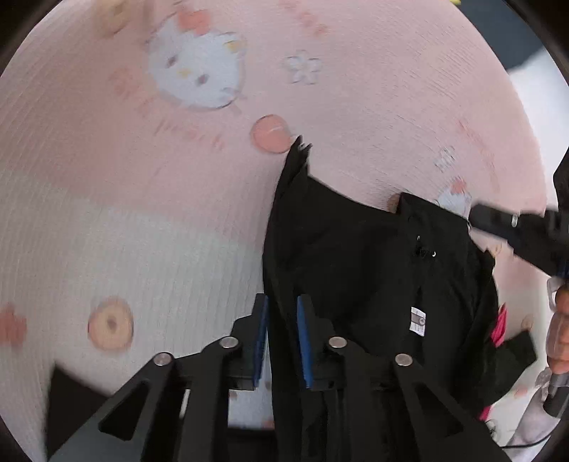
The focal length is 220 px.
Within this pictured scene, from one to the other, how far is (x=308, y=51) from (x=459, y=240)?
45.4 centimetres

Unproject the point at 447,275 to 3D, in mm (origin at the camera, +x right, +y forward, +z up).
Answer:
(321, 334, -72)

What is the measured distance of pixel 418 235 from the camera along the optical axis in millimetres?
314

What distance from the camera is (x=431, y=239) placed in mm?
330

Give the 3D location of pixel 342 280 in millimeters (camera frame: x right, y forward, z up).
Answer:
(72, 253, -50)

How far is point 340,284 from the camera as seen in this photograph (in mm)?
251

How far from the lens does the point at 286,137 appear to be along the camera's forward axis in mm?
323

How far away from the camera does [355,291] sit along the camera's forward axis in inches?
9.61

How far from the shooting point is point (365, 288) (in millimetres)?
244

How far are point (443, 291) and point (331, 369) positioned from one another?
1.236ft

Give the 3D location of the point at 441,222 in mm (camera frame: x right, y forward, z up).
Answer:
(316, 350, 33)

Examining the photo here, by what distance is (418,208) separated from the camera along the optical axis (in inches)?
13.15

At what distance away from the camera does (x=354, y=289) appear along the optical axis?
245 mm

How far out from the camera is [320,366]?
0.244 ft
